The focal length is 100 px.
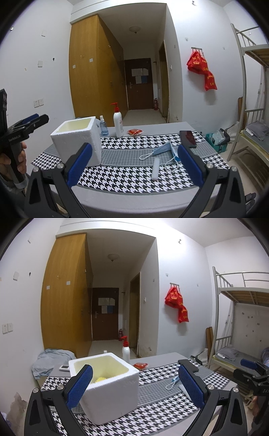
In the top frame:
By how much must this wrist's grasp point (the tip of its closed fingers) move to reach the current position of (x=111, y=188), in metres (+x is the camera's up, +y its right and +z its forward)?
(-0.199, -0.075, 0.128)

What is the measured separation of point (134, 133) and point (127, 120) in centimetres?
253.1

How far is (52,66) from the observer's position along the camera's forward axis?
1.071 meters

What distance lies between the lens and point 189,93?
1343 mm

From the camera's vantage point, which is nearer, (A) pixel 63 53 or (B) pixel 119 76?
(A) pixel 63 53

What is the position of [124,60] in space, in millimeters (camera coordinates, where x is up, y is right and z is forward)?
(2146, -416, 3712)

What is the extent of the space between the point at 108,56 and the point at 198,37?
183.4 centimetres

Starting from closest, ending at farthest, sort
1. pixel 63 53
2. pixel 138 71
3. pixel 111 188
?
pixel 111 188, pixel 63 53, pixel 138 71

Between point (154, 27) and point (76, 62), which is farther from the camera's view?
point (154, 27)

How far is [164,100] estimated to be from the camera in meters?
2.912

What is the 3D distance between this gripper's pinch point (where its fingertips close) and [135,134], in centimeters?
46.3

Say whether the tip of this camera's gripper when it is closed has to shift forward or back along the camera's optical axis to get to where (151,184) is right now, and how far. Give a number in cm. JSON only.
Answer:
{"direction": "forward", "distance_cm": 13.7}

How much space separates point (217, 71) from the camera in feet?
3.844

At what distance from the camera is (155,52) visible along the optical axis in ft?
10.503

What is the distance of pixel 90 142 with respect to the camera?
0.329m

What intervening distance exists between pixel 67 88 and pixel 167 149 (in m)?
1.822

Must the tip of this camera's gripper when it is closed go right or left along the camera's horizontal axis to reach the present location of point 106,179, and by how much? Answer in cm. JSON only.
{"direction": "left", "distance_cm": 9.8}

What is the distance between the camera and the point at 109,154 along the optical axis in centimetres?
44.2

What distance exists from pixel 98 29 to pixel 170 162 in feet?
7.031

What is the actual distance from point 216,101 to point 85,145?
6.200ft

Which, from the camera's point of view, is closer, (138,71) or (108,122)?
(108,122)

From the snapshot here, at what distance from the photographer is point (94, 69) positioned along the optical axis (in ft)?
4.777

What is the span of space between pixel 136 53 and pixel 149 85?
4.647 ft

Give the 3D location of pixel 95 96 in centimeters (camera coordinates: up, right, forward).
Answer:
(28.3, -63.8, 159.0)

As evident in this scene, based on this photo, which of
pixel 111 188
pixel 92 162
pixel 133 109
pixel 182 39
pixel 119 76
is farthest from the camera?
pixel 133 109

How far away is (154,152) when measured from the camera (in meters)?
0.405

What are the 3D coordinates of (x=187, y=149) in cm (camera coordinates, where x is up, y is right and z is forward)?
(-3.6, 5.3, 9.0)
